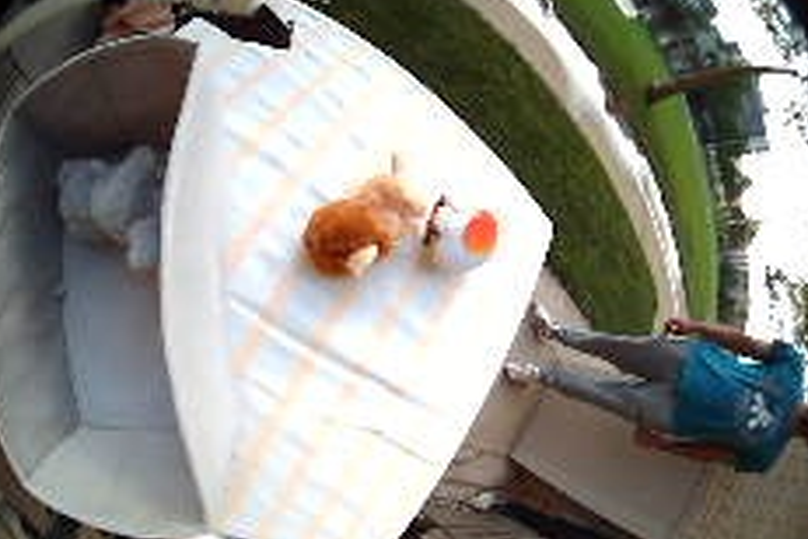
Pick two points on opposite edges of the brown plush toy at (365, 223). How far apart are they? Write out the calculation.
Actual size ~ 12.5 cm
Edges: (313, 259), (415, 190)
Apparent size = sqrt((415 - 313)**2 + (259 - 190)**2) = 123 px
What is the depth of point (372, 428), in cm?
32.6
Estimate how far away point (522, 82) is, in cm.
147.7
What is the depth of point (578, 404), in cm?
137.9
